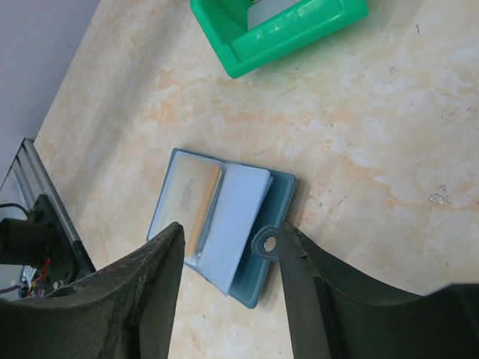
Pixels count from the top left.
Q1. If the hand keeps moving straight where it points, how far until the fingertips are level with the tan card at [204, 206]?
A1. 9.4 cm.

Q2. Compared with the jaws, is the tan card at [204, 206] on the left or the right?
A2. Left.

